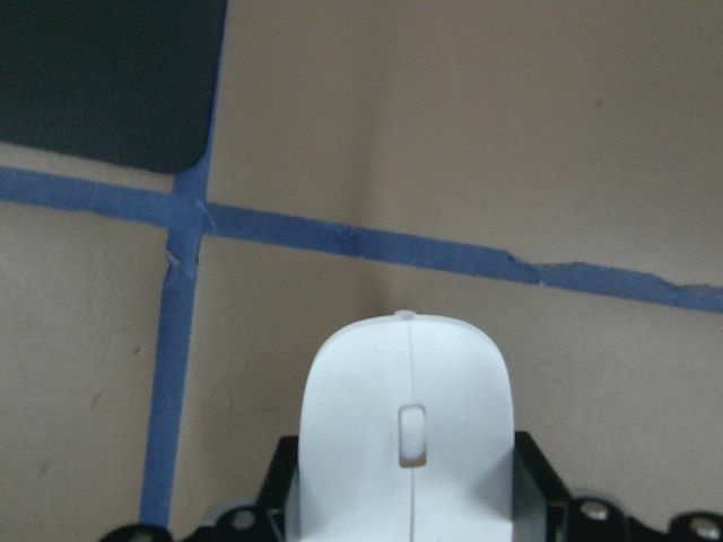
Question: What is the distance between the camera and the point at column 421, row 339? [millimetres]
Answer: I'd say 137 millimetres.

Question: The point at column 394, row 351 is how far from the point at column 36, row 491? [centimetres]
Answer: About 13.6 centimetres.

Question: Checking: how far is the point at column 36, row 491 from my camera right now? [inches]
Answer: 6.9 inches or so.

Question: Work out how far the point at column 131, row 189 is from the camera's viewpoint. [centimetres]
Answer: Roughly 15.7 centimetres.

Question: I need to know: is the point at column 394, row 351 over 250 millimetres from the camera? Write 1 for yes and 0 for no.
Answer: 0

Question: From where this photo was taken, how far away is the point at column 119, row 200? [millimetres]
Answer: Approximately 157 millimetres.

